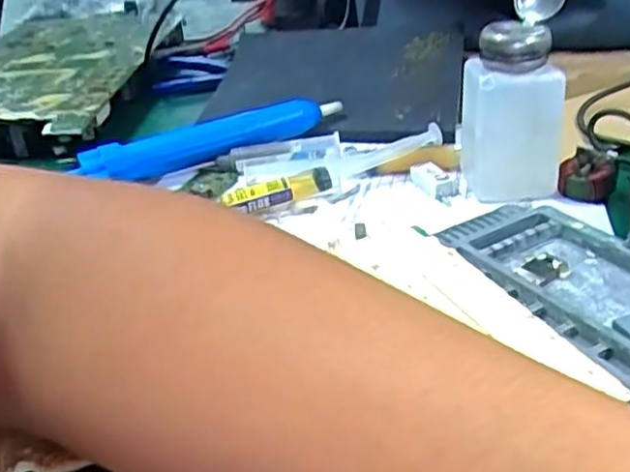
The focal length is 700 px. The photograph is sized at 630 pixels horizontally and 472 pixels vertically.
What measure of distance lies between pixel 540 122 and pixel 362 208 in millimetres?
121

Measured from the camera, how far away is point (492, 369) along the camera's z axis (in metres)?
0.159

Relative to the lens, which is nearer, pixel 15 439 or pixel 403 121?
pixel 15 439

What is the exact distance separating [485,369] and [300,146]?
0.365m

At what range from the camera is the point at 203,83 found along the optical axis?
711mm

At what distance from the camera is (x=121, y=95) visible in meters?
0.611

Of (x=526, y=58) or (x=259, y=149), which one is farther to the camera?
(x=259, y=149)

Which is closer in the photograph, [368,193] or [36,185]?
[36,185]

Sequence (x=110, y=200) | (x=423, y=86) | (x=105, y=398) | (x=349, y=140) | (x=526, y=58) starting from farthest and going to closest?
(x=423, y=86) > (x=349, y=140) > (x=526, y=58) > (x=110, y=200) > (x=105, y=398)

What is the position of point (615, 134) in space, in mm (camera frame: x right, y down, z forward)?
(214, -72, 494)

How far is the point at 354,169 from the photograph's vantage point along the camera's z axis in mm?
480

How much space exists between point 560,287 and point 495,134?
0.118m

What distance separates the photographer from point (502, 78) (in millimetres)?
410

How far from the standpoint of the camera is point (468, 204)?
1.462 ft

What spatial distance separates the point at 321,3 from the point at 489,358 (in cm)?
68.2

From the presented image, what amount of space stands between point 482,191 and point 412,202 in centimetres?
4.5

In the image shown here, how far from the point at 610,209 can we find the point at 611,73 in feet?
0.528

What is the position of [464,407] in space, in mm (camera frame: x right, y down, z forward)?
(32, 36, 148)

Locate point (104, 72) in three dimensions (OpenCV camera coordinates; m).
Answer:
(-0.196, -0.152, 0.655)

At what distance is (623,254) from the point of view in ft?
1.182

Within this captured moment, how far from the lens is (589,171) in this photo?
43.0 cm

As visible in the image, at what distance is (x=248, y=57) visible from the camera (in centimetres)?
66.5

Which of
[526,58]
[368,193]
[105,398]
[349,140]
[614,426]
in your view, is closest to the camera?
[614,426]
